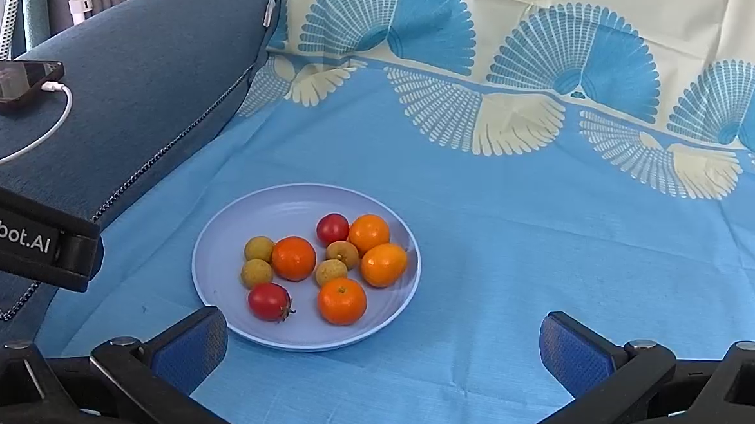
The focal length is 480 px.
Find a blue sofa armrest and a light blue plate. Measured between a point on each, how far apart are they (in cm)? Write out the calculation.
Blue sofa armrest: pixel (162, 69), depth ~ 46.9 cm
Light blue plate: pixel (283, 211), depth ~ 45.9 cm
Offset across the image ~ 20.9 cm
Depth offset = 46.9 - 45.9 = 1.0 cm
Distance = sqrt(offset across the image**2 + depth offset**2) = sqrt(20.9**2 + 1.0**2) = 20.9 cm
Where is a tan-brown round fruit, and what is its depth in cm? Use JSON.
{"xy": [344, 251], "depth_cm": 40.6}
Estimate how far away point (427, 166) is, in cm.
54.9
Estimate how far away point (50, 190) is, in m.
0.330
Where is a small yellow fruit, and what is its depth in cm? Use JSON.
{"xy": [258, 249], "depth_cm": 40.1}
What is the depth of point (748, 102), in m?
0.591
